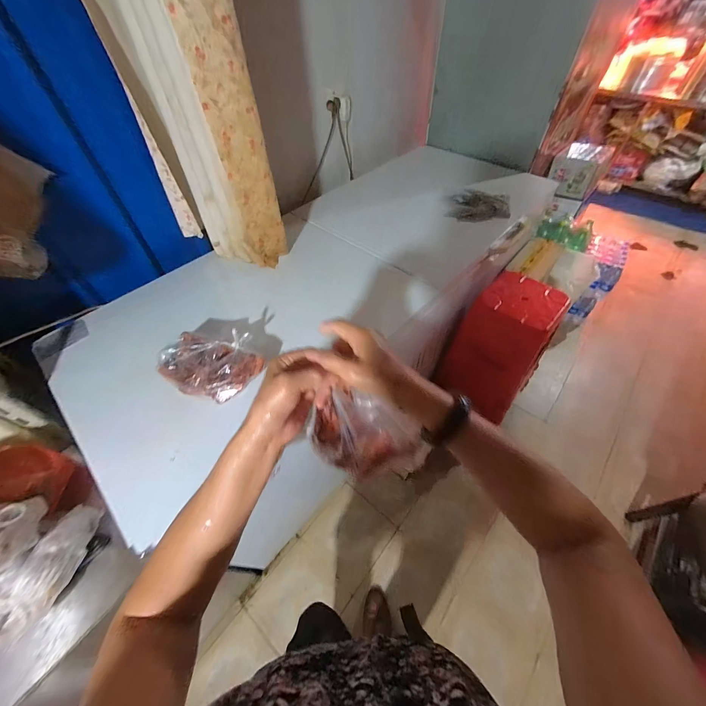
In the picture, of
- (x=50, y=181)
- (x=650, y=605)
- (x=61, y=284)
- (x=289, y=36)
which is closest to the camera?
(x=650, y=605)

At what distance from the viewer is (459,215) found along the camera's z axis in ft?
4.123

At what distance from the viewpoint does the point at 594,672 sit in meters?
0.210

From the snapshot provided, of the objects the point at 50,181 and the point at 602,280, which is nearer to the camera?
the point at 50,181

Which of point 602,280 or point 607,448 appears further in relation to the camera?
point 602,280

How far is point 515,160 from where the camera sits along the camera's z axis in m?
1.565

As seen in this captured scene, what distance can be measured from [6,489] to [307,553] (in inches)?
42.73

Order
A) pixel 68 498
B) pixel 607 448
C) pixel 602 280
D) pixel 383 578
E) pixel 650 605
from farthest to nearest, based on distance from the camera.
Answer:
pixel 602 280
pixel 607 448
pixel 383 578
pixel 68 498
pixel 650 605

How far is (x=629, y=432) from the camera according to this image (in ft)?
4.969

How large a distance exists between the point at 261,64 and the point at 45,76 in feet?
2.115

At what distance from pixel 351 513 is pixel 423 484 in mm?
368

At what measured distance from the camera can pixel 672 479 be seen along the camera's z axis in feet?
4.787

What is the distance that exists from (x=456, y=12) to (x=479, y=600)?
2.633 metres

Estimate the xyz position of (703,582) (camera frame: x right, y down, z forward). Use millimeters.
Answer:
(1037, 681, 883)

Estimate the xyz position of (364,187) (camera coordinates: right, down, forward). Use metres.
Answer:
(0.064, -0.910, 1.642)

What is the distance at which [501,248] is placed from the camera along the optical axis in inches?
45.22

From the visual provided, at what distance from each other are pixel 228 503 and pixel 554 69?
197.7cm

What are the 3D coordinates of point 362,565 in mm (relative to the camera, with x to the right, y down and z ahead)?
(43, 935, 1314)

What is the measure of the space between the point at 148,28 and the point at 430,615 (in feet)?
6.570

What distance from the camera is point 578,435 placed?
1666mm

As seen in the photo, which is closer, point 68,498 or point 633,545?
point 68,498

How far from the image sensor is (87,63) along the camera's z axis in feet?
2.642

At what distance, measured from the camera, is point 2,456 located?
2.181ft
